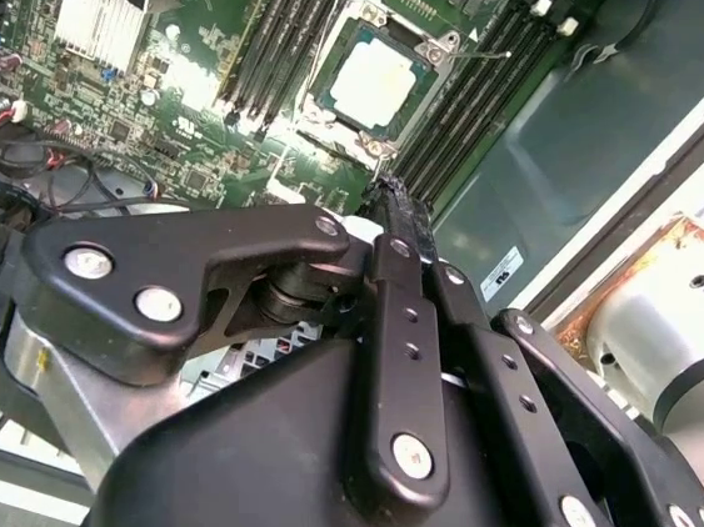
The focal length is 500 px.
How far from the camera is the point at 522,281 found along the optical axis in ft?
0.778

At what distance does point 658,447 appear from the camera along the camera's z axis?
99 millimetres

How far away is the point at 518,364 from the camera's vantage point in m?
0.099

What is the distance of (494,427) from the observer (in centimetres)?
8.4

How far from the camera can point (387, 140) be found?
0.330m

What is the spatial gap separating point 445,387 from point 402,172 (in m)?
0.264

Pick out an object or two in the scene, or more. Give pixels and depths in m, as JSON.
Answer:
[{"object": "cpu", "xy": [374, 83], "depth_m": 0.305}]

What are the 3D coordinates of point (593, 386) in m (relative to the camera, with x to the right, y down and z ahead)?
(0.054, 0.027, 0.110)

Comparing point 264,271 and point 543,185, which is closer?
point 264,271

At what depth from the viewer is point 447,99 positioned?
0.314m

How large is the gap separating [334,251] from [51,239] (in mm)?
60

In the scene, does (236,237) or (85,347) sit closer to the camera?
(85,347)

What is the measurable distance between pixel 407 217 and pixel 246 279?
0.224ft

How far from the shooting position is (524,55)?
29.9cm

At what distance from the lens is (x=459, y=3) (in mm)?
281

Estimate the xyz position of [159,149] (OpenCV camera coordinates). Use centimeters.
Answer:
(-13.3, -7.9, 33.9)

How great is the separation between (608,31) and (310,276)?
250 millimetres

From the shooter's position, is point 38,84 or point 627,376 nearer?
point 38,84
